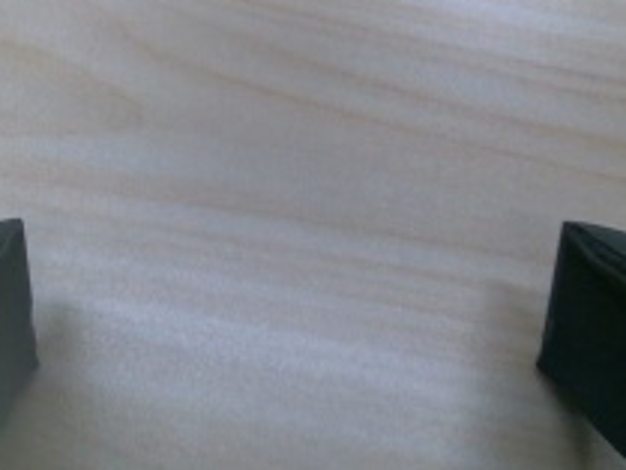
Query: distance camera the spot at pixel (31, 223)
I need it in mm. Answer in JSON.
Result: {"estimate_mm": 107}
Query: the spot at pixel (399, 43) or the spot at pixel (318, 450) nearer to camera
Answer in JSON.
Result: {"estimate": "spot at pixel (318, 450)"}
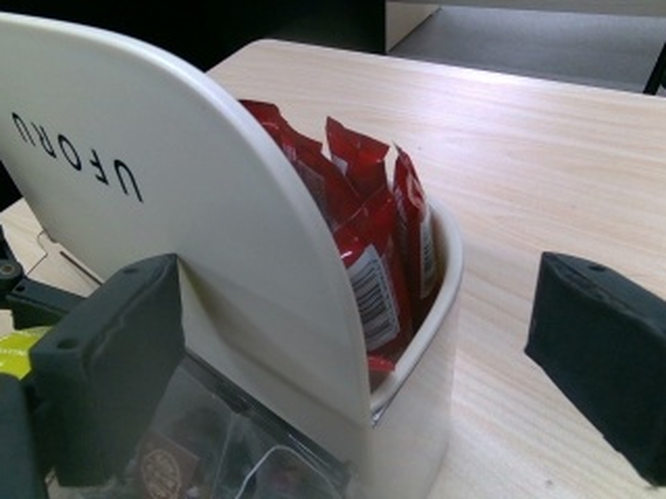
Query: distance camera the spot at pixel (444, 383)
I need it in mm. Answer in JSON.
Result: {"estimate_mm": 151}
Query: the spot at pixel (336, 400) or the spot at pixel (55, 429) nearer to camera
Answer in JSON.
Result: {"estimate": "spot at pixel (55, 429)"}
